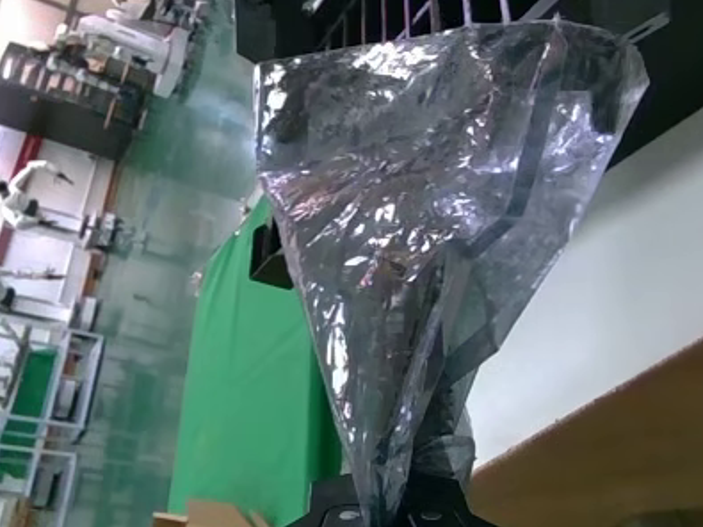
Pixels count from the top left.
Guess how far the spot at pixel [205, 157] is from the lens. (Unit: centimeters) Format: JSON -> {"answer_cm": 517}
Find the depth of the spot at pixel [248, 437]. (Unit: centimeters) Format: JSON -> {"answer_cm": 108}
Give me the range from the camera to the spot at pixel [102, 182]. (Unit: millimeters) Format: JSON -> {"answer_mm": 7618}
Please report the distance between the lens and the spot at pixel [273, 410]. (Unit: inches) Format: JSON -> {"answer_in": 40}
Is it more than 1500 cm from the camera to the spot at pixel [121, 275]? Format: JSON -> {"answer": false}
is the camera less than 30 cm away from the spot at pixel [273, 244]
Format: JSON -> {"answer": false}
